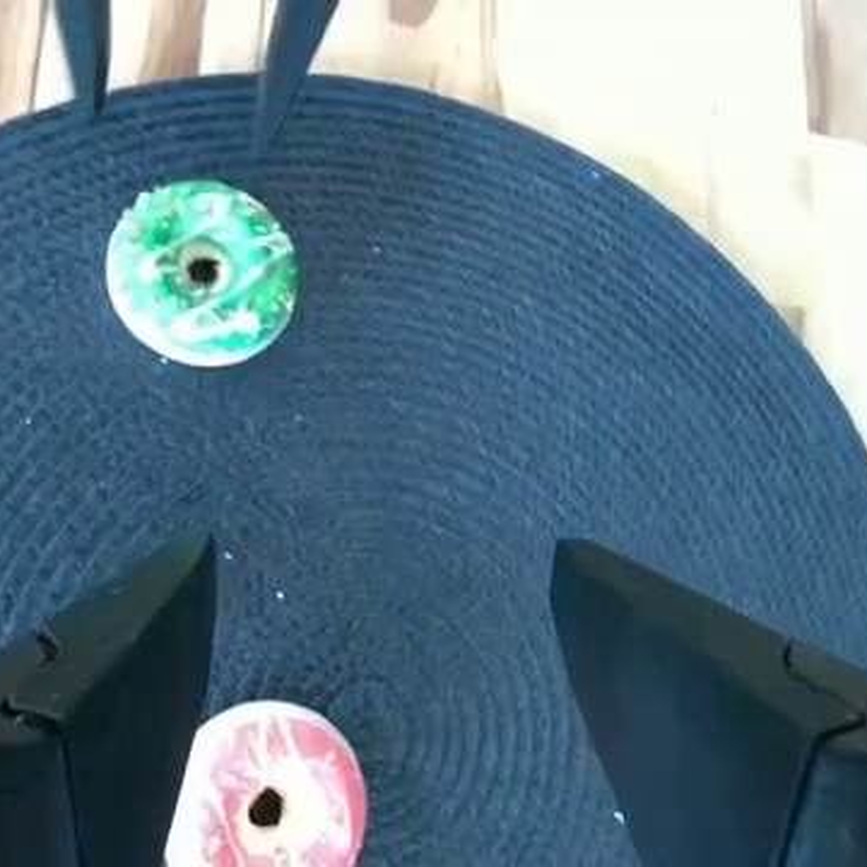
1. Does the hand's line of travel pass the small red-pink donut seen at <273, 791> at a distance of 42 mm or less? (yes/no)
no
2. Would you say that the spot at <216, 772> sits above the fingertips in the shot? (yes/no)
no
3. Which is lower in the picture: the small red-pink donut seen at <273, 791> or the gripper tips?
the small red-pink donut seen at <273, 791>
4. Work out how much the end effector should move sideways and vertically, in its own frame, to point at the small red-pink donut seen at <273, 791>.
left by 23 mm, down by 81 mm
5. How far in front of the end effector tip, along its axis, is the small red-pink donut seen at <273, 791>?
44 mm
